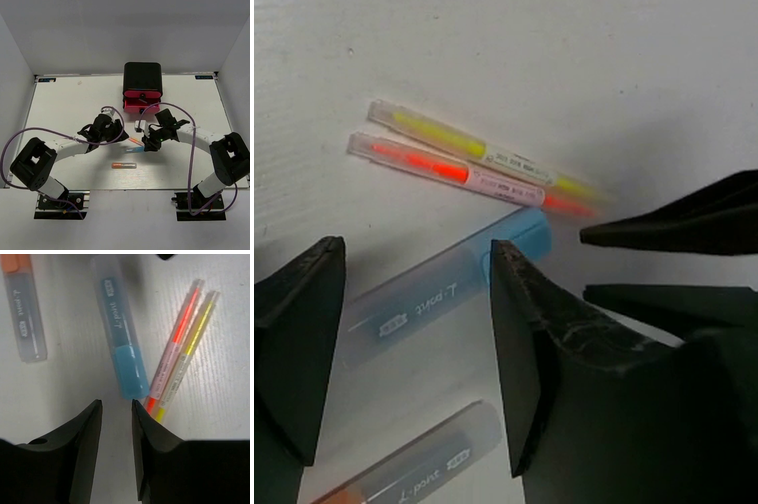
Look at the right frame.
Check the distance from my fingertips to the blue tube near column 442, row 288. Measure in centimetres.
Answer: ~7.0 cm
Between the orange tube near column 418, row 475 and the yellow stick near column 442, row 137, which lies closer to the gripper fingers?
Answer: the yellow stick
